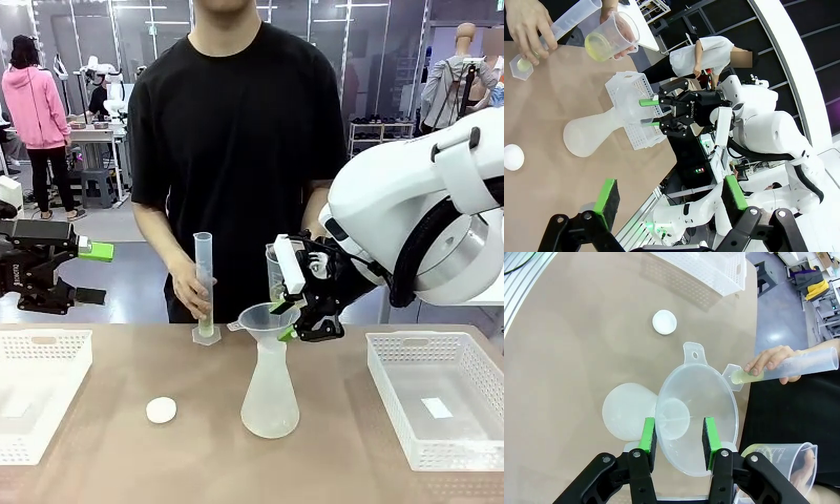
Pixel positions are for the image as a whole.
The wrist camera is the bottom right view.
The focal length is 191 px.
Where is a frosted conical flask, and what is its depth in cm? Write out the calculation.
Position in the image: (627, 412)
Edges: (613, 435), (642, 385)
Size in the image = sqrt((642 - 613)^2 + (435 - 385)^2) = 58 px
Actual size ≈ 10.8 cm
Depth = focal length * actual size / size in the image = 191 * 10.8 / 58 = 35.6 cm
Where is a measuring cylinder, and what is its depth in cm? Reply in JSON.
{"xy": [798, 364], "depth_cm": 29.5}
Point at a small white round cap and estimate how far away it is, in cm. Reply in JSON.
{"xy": [664, 322], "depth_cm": 39.3}
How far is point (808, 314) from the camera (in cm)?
317.9
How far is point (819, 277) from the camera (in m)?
2.217
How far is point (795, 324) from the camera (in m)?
2.680
